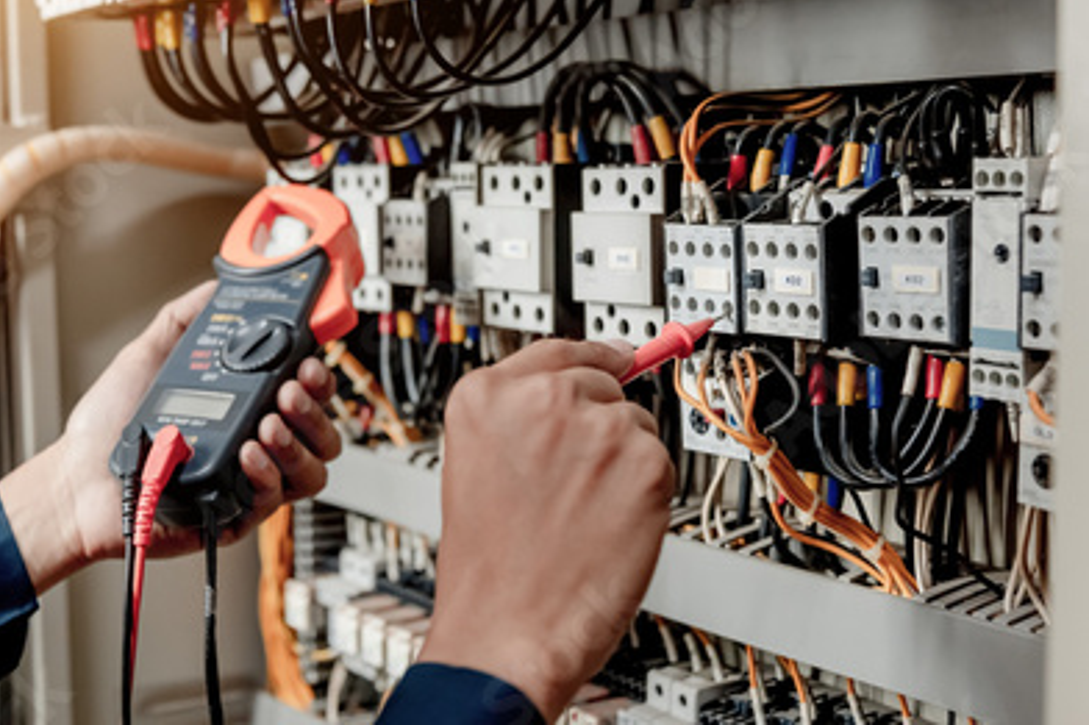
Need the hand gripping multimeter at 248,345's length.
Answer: 204 mm
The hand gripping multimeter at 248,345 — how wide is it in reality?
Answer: 63 mm
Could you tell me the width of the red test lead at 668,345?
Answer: 14 mm
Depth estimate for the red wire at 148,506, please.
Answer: 1080 mm
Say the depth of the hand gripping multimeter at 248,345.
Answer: 1185 mm
